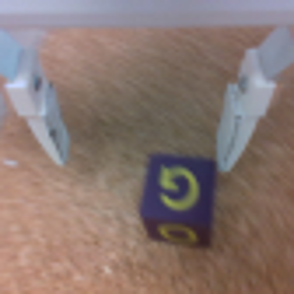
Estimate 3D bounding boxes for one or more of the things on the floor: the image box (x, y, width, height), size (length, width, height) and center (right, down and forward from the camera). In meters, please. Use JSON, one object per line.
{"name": "purple cube", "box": [140, 154, 77, 91], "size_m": [0.036, 0.034, 0.037], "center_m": [0.018, 0.029, 0.192]}

